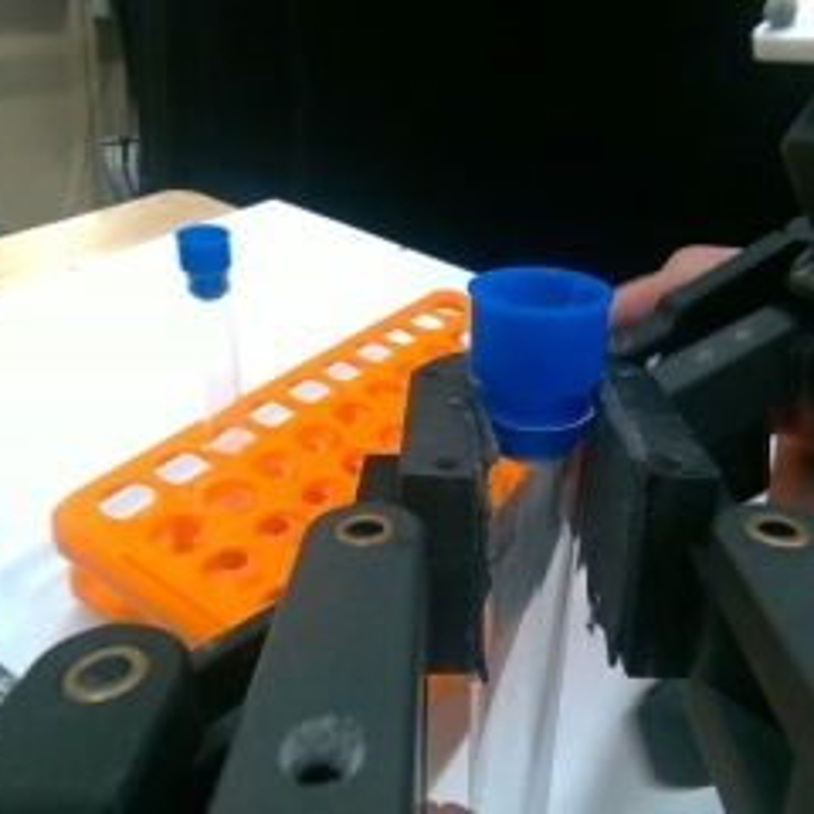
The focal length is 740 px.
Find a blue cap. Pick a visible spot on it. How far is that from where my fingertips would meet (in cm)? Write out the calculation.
Where the fingertips would meet: at (515, 420), depth ~ 11.2 cm
Blue cap: at (540, 357), depth ~ 9.0 cm
Forward = object depth - fingertip depth = 9.0 - 11.2 = -2.2 cm
Right of the fingertips ~ 0.1 cm
Down from the fingertips ~ -0.8 cm
Total distance = sqrt(forward**2 + right**2 + down**2) = sqrt((-2.2)**2 + 0.1**2 + (-0.8)**2) = 2.3 cm
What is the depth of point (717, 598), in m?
0.07
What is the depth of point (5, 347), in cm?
37.4
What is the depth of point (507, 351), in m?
0.09
